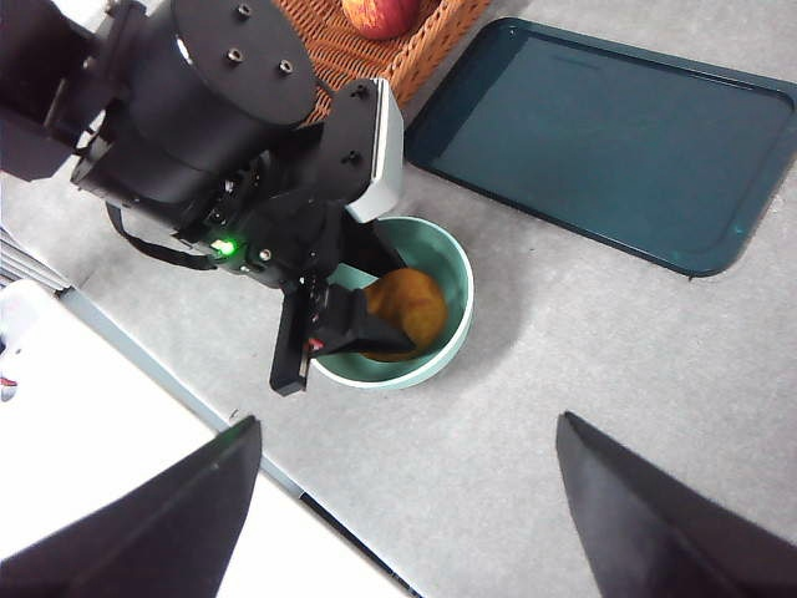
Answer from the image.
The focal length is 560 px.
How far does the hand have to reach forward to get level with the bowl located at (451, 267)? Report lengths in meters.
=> 0.259 m
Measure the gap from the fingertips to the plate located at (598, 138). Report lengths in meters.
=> 0.361 m
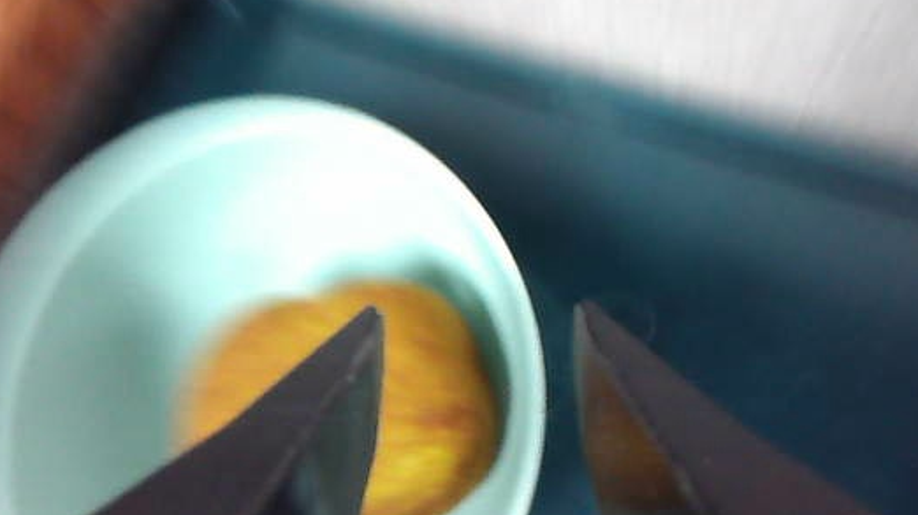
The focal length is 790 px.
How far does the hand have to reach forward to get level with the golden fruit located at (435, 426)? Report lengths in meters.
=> 0.026 m
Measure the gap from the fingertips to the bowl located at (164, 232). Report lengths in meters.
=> 0.100 m
